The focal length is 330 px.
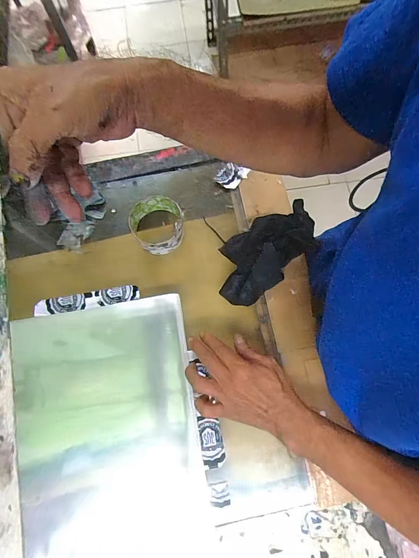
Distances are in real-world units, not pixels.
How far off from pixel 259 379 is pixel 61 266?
0.373 metres

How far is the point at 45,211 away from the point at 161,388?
0.504m

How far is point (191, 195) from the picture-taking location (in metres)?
0.566

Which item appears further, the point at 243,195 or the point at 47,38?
the point at 47,38

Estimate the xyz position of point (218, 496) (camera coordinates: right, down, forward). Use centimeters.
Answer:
(1.2, 28.8, 43.0)

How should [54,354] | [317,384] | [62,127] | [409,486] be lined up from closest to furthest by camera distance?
1. [62,127]
2. [409,486]
3. [317,384]
4. [54,354]

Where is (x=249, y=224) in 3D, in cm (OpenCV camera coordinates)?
(6.5, -8.9, 52.7)

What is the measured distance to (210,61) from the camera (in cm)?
163.1

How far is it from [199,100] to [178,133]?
0.104 ft

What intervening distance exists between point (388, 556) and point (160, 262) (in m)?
0.509

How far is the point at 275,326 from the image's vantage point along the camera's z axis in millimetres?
490

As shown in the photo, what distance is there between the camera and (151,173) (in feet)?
1.812

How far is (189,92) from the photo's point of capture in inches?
10.14

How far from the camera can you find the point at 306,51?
1531mm

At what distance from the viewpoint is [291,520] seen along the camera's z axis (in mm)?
427

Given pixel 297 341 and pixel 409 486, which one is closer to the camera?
pixel 409 486

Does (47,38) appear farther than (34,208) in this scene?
Yes

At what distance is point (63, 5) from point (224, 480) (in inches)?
60.48

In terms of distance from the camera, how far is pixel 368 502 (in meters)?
0.325

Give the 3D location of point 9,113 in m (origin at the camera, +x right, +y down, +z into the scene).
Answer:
(-0.139, -0.115, 0.227)

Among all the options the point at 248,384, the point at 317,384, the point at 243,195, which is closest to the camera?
the point at 248,384

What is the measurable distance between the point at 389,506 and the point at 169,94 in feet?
1.364

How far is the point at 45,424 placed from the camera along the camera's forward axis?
22.33 inches
